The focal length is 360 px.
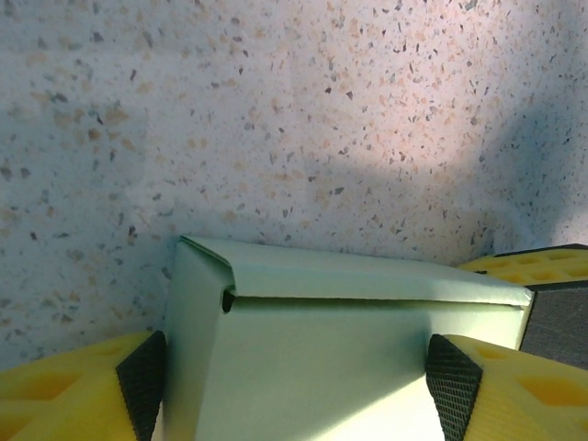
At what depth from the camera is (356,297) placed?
8.2 centimetres

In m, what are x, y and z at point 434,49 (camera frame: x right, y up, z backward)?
(0.052, 0.063, -0.131)

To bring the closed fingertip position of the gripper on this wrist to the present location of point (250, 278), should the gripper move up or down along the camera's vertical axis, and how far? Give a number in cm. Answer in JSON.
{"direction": "up", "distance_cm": 2.3}

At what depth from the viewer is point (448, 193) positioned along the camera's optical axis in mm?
149

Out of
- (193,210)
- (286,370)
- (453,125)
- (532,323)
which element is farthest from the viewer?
(453,125)

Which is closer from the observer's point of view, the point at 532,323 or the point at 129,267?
the point at 129,267

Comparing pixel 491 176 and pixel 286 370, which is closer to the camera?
pixel 286 370

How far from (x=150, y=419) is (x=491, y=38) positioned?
0.18 meters

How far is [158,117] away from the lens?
0.292ft

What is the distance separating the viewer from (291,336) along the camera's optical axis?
0.07 m

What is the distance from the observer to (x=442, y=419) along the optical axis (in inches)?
3.35

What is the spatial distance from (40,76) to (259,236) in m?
0.07

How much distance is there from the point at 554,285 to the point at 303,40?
11.3cm

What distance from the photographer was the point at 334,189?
12.0cm

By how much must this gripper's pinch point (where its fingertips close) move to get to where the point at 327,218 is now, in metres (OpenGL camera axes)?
(0.010, 0.035, -0.027)

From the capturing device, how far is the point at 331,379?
0.267 ft

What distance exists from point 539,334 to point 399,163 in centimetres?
7.4

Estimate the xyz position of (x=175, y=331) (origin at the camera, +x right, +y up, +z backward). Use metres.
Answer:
(-0.030, -0.028, -0.088)

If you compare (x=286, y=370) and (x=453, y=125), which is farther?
(x=453, y=125)

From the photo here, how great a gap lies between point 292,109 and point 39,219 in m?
0.07

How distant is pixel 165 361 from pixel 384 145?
9.7 centimetres

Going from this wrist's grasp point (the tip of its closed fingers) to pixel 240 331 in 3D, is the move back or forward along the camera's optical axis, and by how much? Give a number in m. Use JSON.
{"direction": "back", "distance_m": 0.024}

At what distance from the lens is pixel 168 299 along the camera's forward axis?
9.7 centimetres

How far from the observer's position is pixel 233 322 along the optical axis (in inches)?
2.68

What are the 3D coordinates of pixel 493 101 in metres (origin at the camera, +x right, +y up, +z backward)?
(0.087, 0.051, -0.154)

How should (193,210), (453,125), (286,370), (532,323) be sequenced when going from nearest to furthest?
1. (286,370)
2. (193,210)
3. (532,323)
4. (453,125)

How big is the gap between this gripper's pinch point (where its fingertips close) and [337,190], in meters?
0.05
